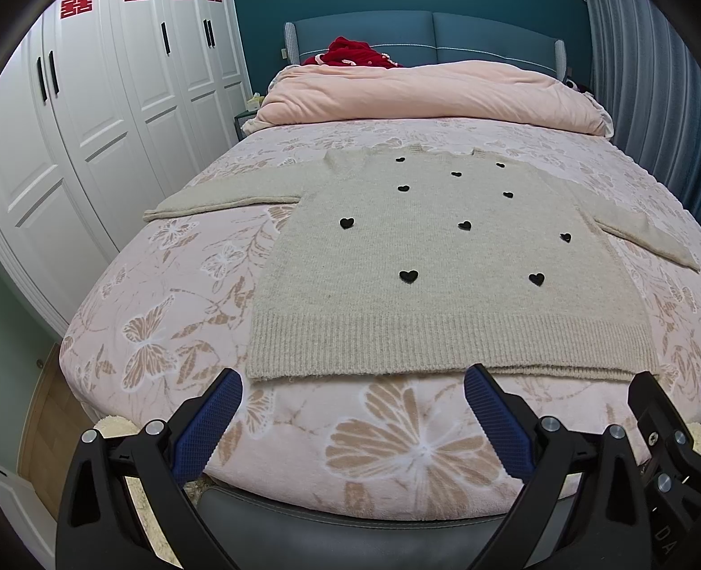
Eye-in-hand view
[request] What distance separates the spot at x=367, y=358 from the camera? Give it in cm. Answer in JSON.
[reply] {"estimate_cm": 22.6}
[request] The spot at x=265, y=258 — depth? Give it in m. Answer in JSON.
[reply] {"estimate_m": 0.353}
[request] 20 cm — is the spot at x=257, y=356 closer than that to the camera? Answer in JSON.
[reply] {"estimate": false}
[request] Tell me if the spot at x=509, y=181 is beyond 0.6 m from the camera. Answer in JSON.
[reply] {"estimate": false}
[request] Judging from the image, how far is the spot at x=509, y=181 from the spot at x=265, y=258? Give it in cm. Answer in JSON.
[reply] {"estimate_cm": 45.8}
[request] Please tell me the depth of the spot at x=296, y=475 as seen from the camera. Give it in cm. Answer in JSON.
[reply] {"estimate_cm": 17.7}
